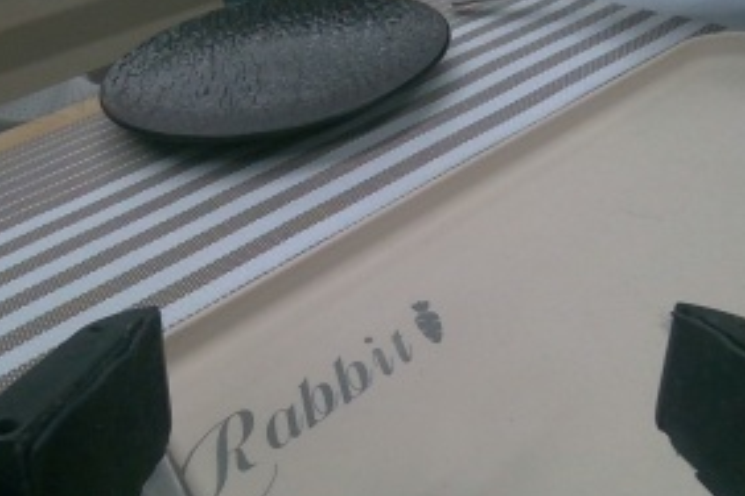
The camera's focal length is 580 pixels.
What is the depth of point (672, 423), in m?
0.094
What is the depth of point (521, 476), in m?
0.152
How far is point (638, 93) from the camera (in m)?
0.284
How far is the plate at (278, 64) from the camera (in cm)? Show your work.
Real size ≈ 19.8 cm
Edges: (102, 94), (446, 37)
Size in pixels = sqrt((446 - 102)^2 + (94 - 37)^2) = 349 px
Depth = focal length * real size / size in pixels = 580 * 19.8 / 349 = 32.9 cm
